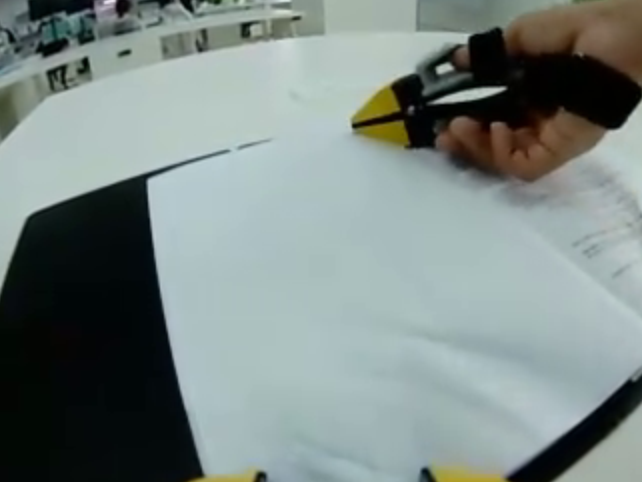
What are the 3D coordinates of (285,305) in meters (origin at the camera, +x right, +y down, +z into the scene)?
(-0.016, 0.028, 0.184)

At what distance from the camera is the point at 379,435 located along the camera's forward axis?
12.7 centimetres

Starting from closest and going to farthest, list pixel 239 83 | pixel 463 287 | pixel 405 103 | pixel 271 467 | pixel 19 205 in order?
pixel 271 467 < pixel 463 287 < pixel 405 103 < pixel 19 205 < pixel 239 83

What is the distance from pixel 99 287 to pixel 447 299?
0.18m

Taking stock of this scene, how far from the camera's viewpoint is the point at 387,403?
0.14m

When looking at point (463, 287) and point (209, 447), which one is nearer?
point (209, 447)

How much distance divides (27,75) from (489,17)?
122.79 inches

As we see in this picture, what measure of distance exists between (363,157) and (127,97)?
490 millimetres

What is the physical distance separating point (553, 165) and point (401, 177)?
0.322ft

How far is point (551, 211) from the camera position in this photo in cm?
22.5

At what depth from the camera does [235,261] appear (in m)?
0.21

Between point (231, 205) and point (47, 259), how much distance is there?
13.0cm

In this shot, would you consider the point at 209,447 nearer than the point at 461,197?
Yes

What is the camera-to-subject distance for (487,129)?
0.841 ft

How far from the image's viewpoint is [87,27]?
3.77 metres

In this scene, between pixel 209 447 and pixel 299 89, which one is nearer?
pixel 209 447

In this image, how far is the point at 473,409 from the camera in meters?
0.13

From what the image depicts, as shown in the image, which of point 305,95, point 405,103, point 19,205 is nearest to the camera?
point 405,103

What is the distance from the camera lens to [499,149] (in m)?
0.24

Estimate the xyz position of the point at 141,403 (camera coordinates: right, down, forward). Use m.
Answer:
(-0.071, 0.061, 0.145)

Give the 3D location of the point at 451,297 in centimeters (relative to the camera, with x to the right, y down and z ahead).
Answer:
(5.7, 2.4, 17.6)

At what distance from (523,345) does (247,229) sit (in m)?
0.16

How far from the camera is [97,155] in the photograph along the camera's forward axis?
1.271 feet
